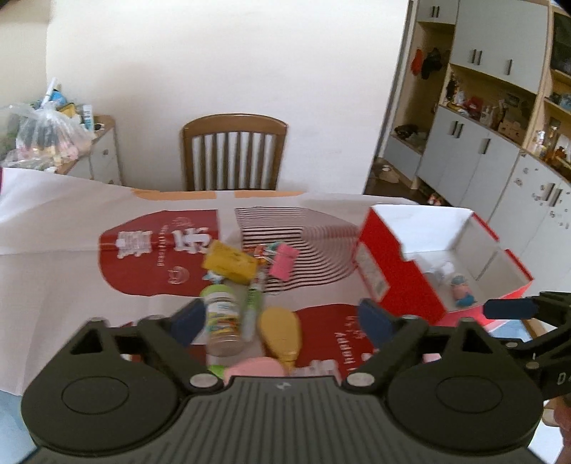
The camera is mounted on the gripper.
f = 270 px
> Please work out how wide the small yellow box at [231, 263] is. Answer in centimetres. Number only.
4
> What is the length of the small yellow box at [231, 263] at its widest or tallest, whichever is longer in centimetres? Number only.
7
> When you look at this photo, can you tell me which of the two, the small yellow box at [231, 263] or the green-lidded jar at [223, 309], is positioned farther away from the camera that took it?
small yellow box
